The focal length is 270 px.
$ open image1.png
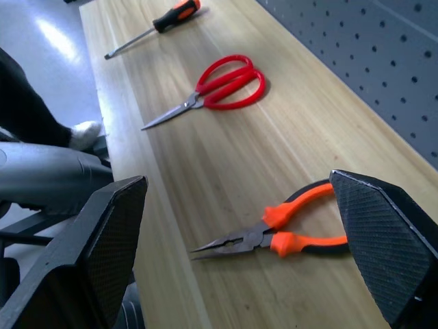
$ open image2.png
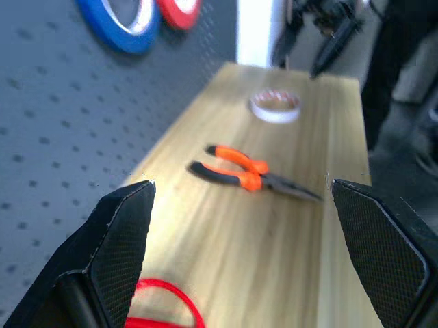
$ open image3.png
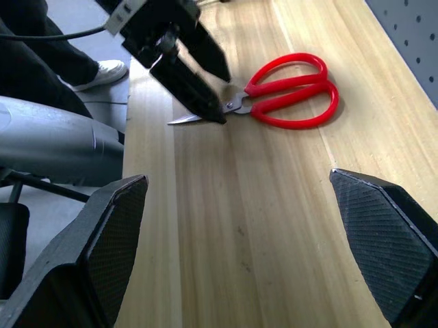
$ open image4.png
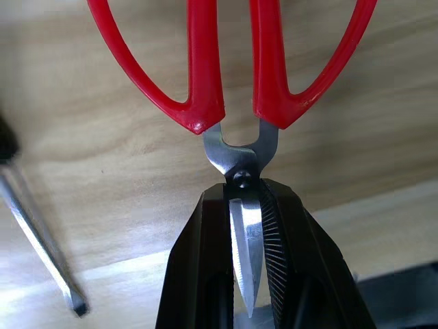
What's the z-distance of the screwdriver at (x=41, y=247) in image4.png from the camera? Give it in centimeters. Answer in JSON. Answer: {"estimate_cm": 16.0}
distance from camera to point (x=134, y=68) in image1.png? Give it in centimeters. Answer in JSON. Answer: {"estimate_cm": 41.2}
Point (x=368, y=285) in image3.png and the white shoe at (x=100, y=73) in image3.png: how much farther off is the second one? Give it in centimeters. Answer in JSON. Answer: {"estimate_cm": 121.4}
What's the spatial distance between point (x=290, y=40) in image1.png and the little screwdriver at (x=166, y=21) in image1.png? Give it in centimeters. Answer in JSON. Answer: {"estimate_cm": 20.6}
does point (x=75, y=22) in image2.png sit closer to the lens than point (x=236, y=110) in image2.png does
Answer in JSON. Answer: {"estimate": true}
